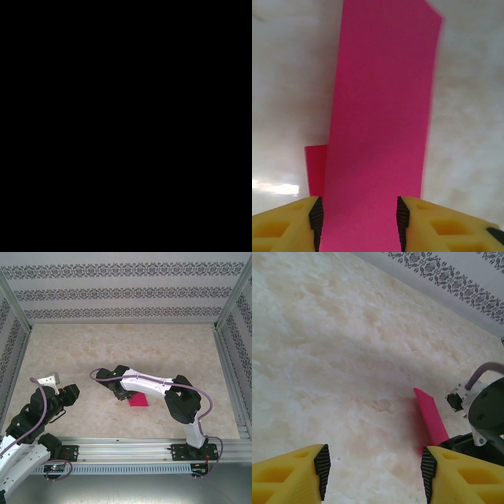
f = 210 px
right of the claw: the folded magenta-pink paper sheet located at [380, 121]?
Yes.

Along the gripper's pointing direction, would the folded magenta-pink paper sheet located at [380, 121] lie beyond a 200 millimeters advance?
No.

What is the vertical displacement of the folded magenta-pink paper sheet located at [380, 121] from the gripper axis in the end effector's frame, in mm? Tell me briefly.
Nudge it 11 millimeters up.

